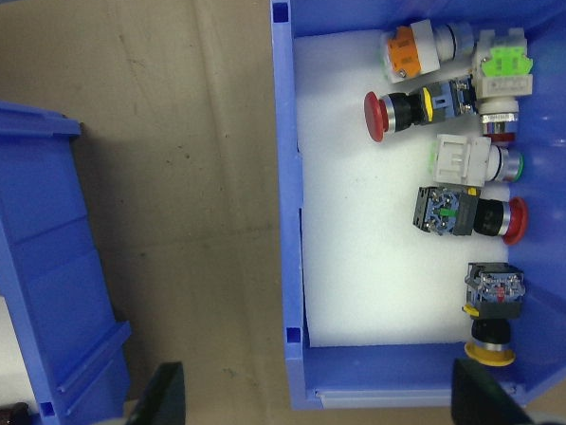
Which of pixel 328,421 and the robot-side wall at 283,175 is at the front, depth-wise?
The robot-side wall at 283,175 is in front.
How far does pixel 496,38 lie from the point of view of this shot, in mm?
About 319 mm from the camera.
What depth does the camera see pixel 307,354 at, in mm?
About 381 mm.
Which of pixel 552,92 and pixel 367,415 is at the greater distance from the camera?
Pixel 367,415.
Tell me the distance between the camera and pixel 340,416. Measure in mm.
Close to 424 mm.
So how far is pixel 496,38 from the robot-side wall at 283,175, in mm?
Roughly 197 mm in a straight line.
Depth to pixel 206,183, please. Measure in mm.
Maybe 396 mm.
